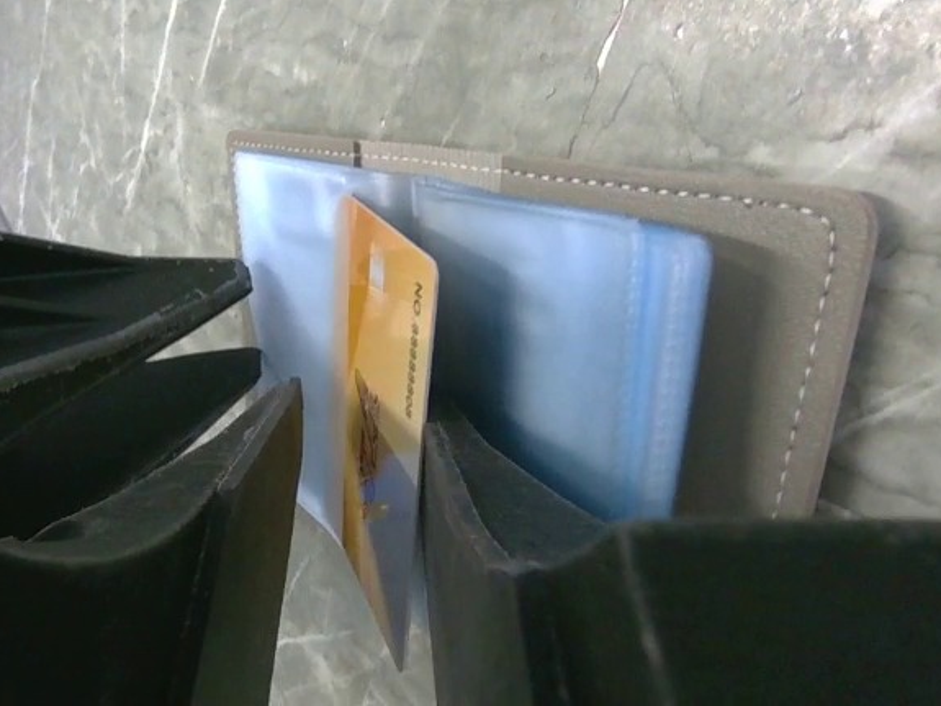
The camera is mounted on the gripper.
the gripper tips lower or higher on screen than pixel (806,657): Higher.
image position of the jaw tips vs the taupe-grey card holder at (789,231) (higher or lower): Lower.
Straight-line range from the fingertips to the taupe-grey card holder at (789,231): 86 millimetres.
